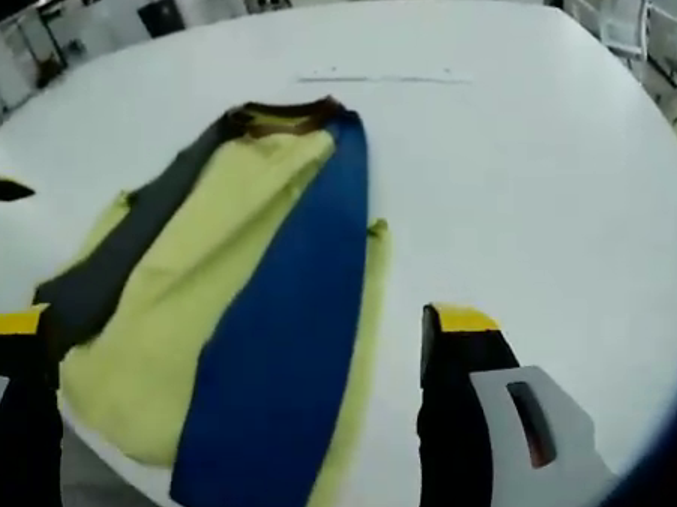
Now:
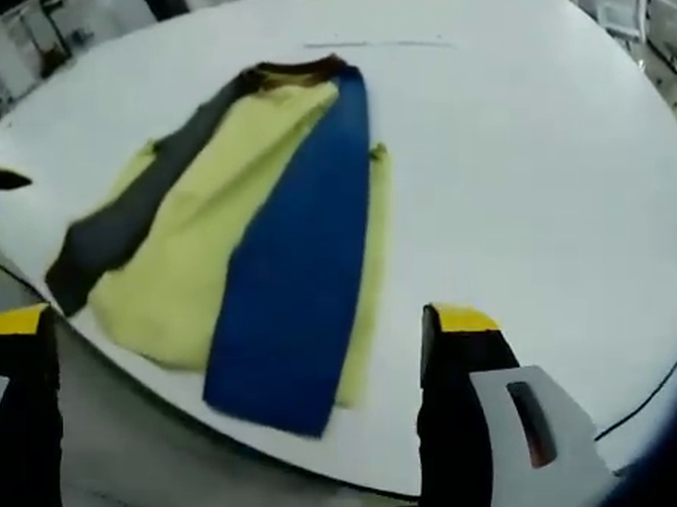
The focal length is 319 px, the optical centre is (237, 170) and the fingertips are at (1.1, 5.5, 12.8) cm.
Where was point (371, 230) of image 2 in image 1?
[363, 323]
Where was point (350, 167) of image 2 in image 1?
[344, 241]
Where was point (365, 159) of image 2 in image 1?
[362, 236]
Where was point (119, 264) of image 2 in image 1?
[87, 339]
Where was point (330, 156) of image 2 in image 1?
[323, 227]
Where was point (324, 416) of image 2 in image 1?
out of view
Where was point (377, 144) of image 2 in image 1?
[377, 220]
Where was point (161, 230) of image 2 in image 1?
[130, 305]
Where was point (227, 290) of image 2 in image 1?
[197, 385]
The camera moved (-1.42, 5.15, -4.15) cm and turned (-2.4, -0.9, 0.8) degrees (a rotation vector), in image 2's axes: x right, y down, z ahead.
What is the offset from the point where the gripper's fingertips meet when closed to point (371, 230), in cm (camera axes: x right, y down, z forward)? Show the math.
In image 1: (363, 323)
Lens distortion: too large to triangulate
Depth by eye ≈ 23.3 cm
Right of the camera ≈ 10.5 cm
Down from the camera ≈ 4.7 cm
Offset = (right, down, depth) - fingertips = (10.5, 4.7, 23.3) - (1.1, 5.5, 12.8) = (9.4, -0.8, 10.5) cm
Between the fingers? no
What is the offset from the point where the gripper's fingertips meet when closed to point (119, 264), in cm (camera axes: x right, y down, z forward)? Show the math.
In image 1: (87, 339)
Lens distortion: too large to triangulate
Depth by eye ≈ 28.8 cm
Right of the camera ≈ -11.6 cm
Down from the camera ≈ 9.3 cm
Offset = (right, down, depth) - fingertips = (-11.6, 9.3, 28.8) - (1.1, 5.5, 12.8) = (-12.7, 3.8, 16.0) cm
Between the fingers? no
